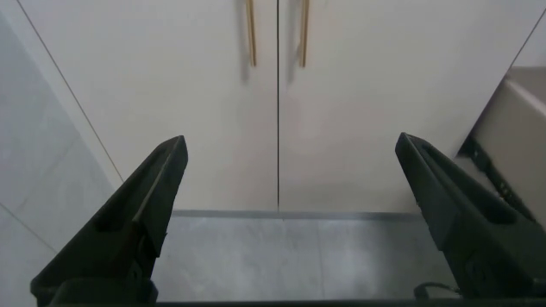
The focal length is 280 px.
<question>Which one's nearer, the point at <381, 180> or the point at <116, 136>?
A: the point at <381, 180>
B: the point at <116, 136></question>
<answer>B</answer>
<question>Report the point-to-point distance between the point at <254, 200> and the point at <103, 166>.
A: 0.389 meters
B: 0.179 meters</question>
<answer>A</answer>
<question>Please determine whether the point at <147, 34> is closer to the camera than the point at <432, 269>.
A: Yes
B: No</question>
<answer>A</answer>
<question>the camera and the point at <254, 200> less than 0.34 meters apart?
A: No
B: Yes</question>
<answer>A</answer>
